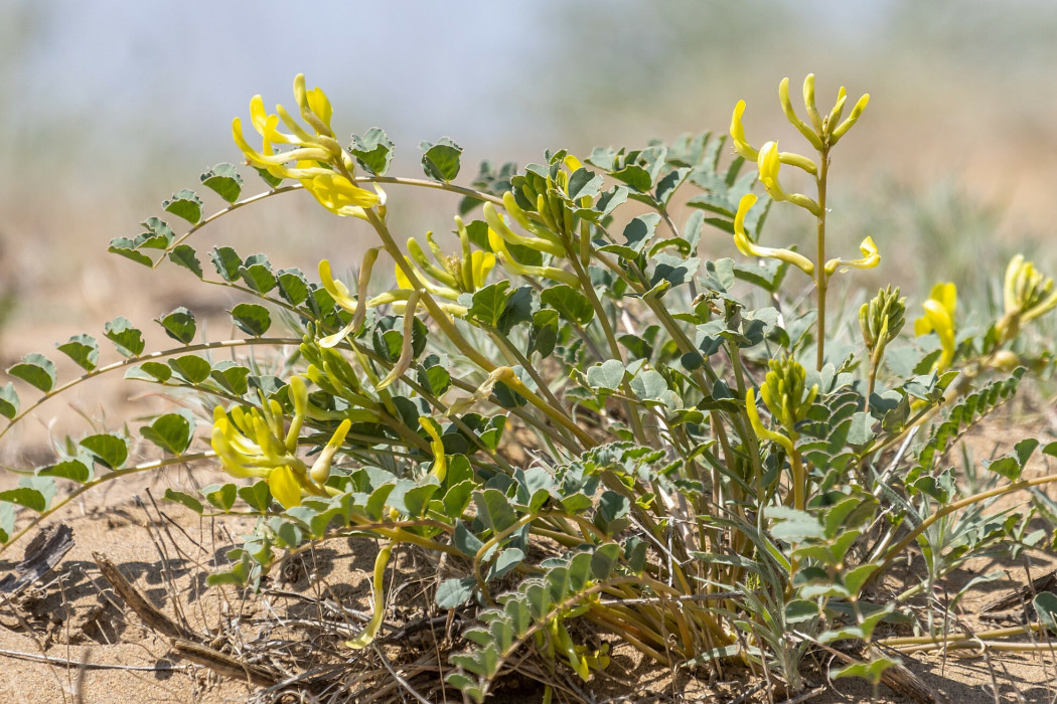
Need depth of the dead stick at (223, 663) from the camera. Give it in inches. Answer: 18.9
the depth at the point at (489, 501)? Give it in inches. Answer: 16.2
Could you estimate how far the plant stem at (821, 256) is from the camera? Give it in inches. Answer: 17.5
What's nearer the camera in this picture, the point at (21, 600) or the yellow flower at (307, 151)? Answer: yellow flower at (307, 151)
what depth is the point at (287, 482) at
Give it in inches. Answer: 16.0
